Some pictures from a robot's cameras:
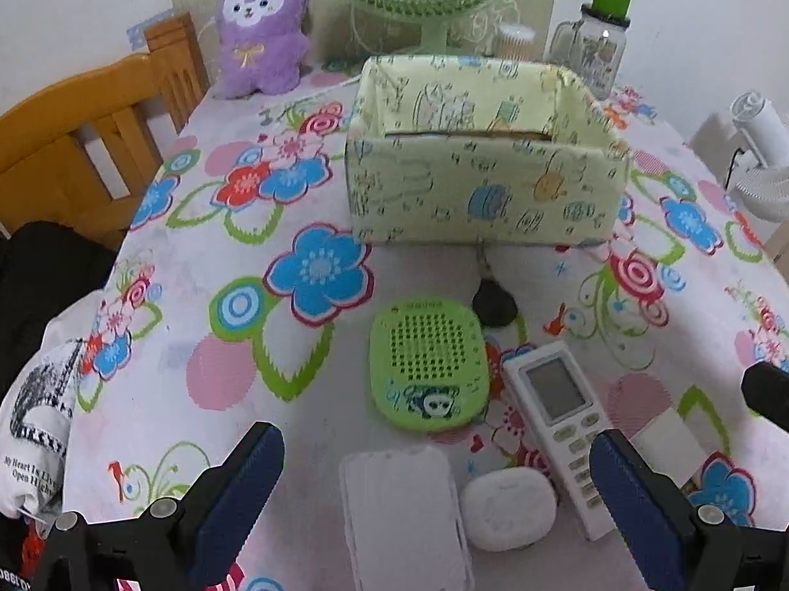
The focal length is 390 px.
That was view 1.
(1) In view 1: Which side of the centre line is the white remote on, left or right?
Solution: right
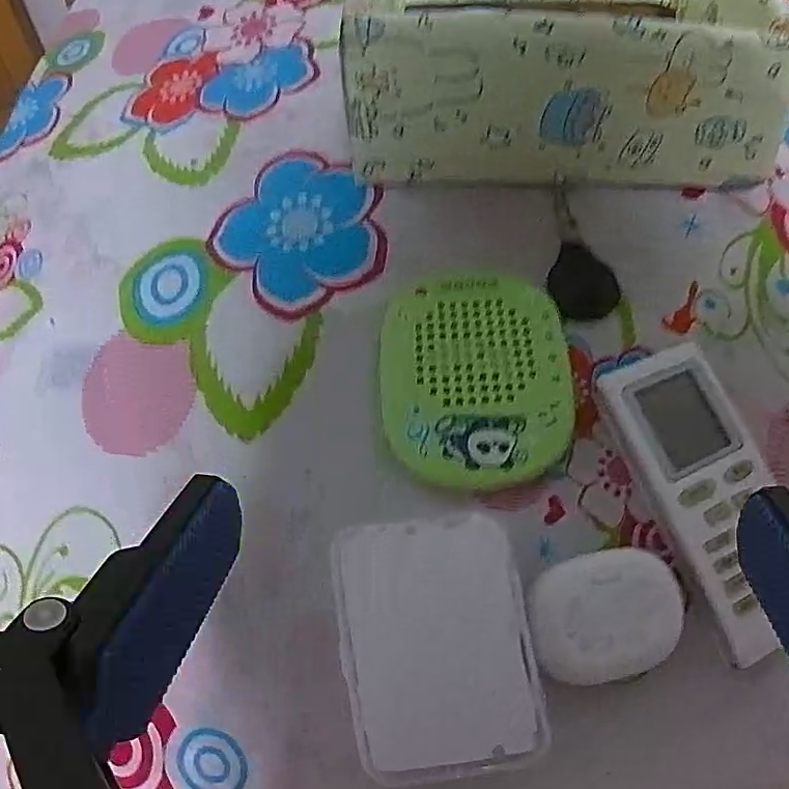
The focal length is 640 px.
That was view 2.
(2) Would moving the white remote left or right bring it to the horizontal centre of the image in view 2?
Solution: left
